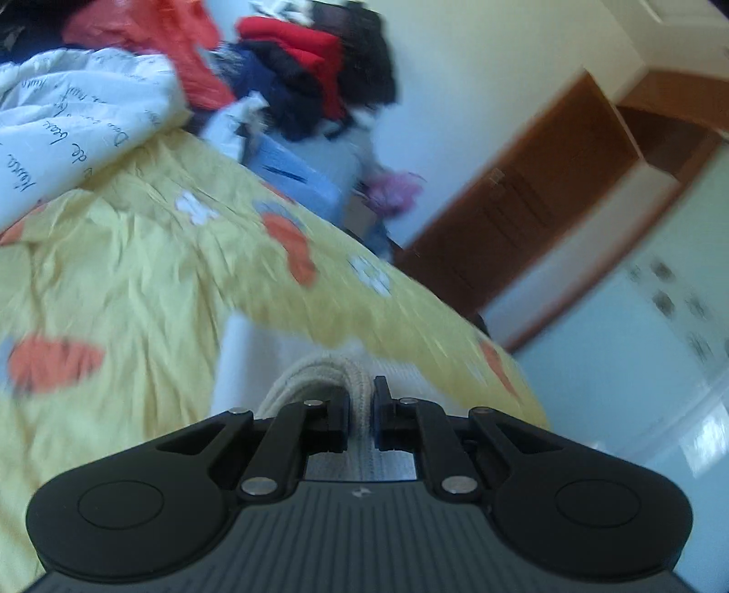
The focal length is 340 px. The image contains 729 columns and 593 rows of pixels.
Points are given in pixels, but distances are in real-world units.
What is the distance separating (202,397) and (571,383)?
1405mm

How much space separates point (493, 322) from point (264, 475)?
9.115 feet

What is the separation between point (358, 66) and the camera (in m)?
1.381

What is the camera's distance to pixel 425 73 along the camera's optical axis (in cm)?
172.1

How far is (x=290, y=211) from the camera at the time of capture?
541 millimetres

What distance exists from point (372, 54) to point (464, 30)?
2.516 feet

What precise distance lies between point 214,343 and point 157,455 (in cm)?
22.8

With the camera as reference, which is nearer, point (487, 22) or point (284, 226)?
point (284, 226)

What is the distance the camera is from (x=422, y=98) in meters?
1.816

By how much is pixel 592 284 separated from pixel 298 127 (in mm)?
1485

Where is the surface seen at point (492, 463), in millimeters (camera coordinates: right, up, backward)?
(31, -38, -70)

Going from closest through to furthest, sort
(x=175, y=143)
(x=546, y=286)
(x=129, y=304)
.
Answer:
(x=129, y=304) < (x=175, y=143) < (x=546, y=286)

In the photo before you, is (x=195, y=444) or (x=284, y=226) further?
(x=284, y=226)

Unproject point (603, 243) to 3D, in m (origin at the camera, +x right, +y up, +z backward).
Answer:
(1.828, 0.453, -2.051)

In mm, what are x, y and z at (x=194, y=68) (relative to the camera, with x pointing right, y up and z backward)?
(-337, 479, -513)

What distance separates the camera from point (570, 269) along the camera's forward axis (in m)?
2.211

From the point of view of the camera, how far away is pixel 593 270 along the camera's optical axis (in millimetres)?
1297

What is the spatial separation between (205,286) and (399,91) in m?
2.006

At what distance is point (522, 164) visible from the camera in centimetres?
198.1

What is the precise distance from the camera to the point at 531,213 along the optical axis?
86.15 inches

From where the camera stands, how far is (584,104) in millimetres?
1662

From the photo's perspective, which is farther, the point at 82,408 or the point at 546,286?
the point at 546,286

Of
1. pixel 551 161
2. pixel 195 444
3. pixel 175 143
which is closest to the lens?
pixel 195 444
